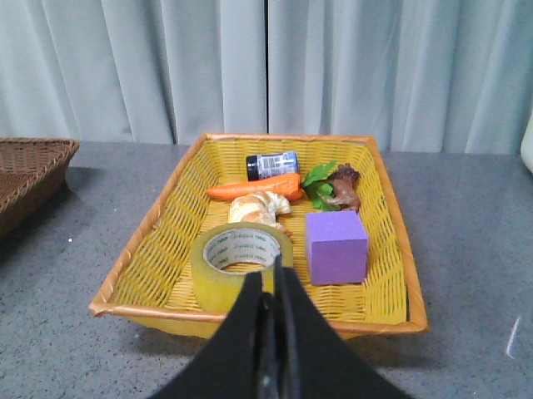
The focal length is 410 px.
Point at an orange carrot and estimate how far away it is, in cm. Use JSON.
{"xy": [253, 188], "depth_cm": 59.2}
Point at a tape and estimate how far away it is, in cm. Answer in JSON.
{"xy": [233, 264], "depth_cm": 49.3}
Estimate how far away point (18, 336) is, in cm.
41.8
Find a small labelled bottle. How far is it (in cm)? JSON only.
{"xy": [272, 164], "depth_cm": 62.7}
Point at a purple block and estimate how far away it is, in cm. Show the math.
Position in the image: (336, 246)
Opposite edges: (335, 211), (338, 284)
Size in pixels = √((338 - 335)² + (284 - 211)²) = 73 px
Actual size ≈ 8.2 cm
Depth = focal length × actual size / size in pixels = 410 × 8.2 / 73 = 46.1 cm
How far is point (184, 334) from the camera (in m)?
0.394
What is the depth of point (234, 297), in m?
0.394
